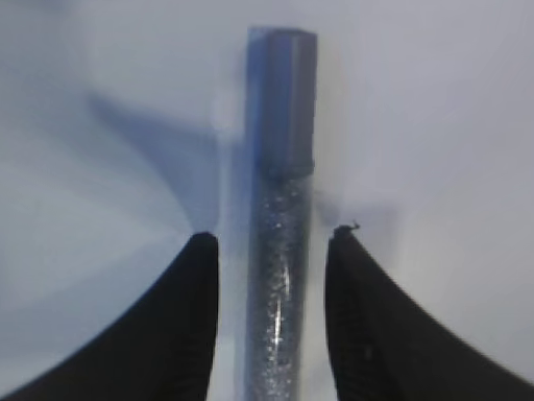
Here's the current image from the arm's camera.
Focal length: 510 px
Operator: vertical gripper-frame offset to the silver glitter glue tube at (283, 162)? (Unit: centimeters) Answer in JSON. Positive means up.
Robot: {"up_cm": 2.5}
Operator: Measured only along the gripper's pointing direction, how far away from the fingertips is the silver glitter glue tube at (283, 162)? (Unit: centimeters) Answer in JSON.
Robot: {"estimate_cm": 0.6}
